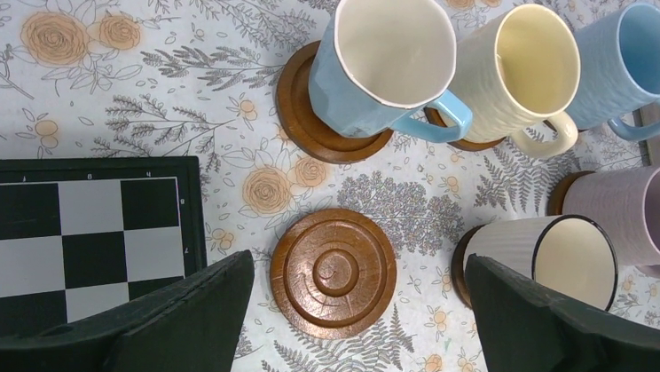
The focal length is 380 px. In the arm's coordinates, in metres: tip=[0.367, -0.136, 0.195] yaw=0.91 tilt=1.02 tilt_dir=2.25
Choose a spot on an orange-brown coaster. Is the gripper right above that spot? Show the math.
Orange-brown coaster: at (333, 271)
Where the gripper would land: (287, 261)
Offset right in the picture ≈ 0.040 m
Offset up in the picture ≈ -0.009 m
Picture right, in the arm's axes = (cos(yaw), sin(yaw)) = (cos(0.91), sin(0.91)) = (0.614, 0.790)
Picture up, in the arm's axes = (-sin(yaw), cos(yaw)) = (-0.790, 0.614)
Move = offset right * picture right + offset up * picture up = 0.040 * (0.614, 0.790) + (-0.009) * (-0.790, 0.614) = (0.032, 0.026) m
Target = tip + move = (0.367, -0.136) + (0.032, 0.026) = (0.399, -0.110) m
Distance to move = sqrt(0.032^2 + 0.026^2) = 0.041 m
Lined up (within 0.02 m)? 0.041 >= 0.02, so no
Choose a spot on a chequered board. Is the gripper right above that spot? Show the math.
Chequered board: at (90, 243)
Where the gripper would land: (287, 261)
Offset right in the picture ≈ -0.134 m
Offset up in the picture ≈ 0.011 m
Picture right, in the arm's axes = (cos(yaw), sin(yaw)) = (cos(0.91), sin(0.91)) = (0.614, 0.790)
Picture up, in the arm's axes = (-sin(yaw), cos(yaw)) = (-0.790, 0.614)
Move = offset right * picture right + offset up * picture up = -0.134 * (0.614, 0.790) + 0.011 * (-0.790, 0.614) = (-0.091, -0.099) m
Target = tip + move = (0.367, -0.136) + (-0.091, -0.099) = (0.276, -0.235) m
Distance to move = sqrt((-0.091)^2 + (-0.099)^2) = 0.134 m
Lined up (within 0.02 m)? 0.134 >= 0.02, so no
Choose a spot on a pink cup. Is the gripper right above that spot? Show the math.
Pink cup: at (644, 194)
Where the gripper would land: (287, 261)
Offset right in the picture ≈ 0.296 m
Offset up in the picture ≈ 0.058 m
Picture right, in the arm's axes = (cos(yaw), sin(yaw)) = (cos(0.91), sin(0.91)) = (0.614, 0.790)
Picture up, in the arm's axes = (-sin(yaw), cos(yaw)) = (-0.790, 0.614)
Move = offset right * picture right + offset up * picture up = 0.296 * (0.614, 0.790) + 0.058 * (-0.790, 0.614) = (0.136, 0.269) m
Target = tip + move = (0.367, -0.136) + (0.136, 0.269) = (0.503, 0.133) m
Distance to move = sqrt(0.136^2 + 0.269^2) = 0.301 m
Lined up (within 0.02 m)? 0.301 >= 0.02, so no
